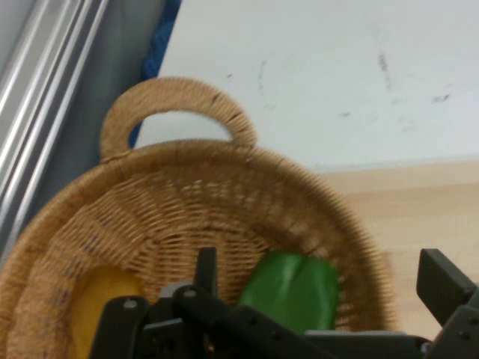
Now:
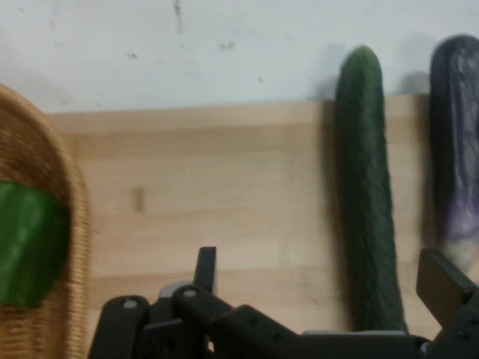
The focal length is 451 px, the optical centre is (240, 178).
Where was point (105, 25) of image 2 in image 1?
[314, 88]
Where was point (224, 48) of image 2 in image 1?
[439, 104]
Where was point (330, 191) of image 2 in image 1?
out of view
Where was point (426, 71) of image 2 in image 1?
out of view
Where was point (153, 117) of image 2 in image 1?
[387, 176]
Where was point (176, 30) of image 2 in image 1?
[385, 88]
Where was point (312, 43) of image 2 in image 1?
out of view
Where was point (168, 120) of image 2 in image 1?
[404, 178]
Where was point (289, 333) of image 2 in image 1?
on the gripper
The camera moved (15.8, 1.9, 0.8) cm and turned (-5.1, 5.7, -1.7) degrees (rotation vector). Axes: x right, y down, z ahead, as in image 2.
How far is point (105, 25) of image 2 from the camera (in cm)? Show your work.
Match in image 1: (314, 88)
Lens distortion: small
Without the rotation = (314, 88) rotated by (5.1, -5.7, 1.7) degrees = (273, 48)
Disparity in x = 273 − 105 = 168 px
Pixels from centre = 273 − 240 = 33 px
Depth = (focal length × move right − pixels from centre × move ahead) / disparity = (451 × 15.8 − 33 × 0.8) / 168 = (7125.8 − 26.4) / 168 = 7099.4 / 168 = 42.3 cm
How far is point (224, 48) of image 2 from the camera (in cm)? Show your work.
Match in image 1: (439, 104)
Lens distortion: small
Without the rotation = (439, 104) rotated by (5.1, -5.7, 1.7) degrees = (393, 71)
Disparity in x = 393 − 224 = 169 px
Pixels from centre = 393 − 240 = 153 px
Depth = (focal length × move right − pixels from centre × move ahead) / disparity = (451 × 15.8 − 153 × 0.8) / 169 = (7125.8 − 122.4) / 169 = 7003.4 / 169 = 41.4 cm
